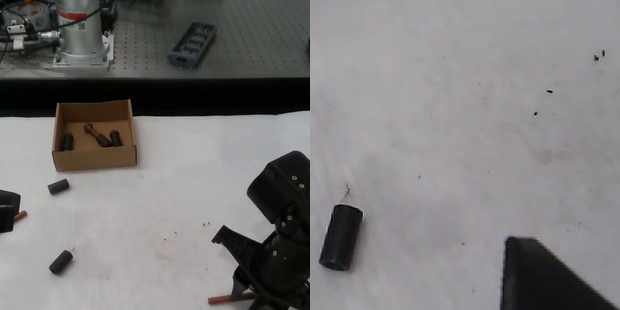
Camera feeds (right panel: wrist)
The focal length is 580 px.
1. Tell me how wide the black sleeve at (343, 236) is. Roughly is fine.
2cm
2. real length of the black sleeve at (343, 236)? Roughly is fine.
4cm
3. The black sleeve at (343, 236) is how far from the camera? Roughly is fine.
32cm
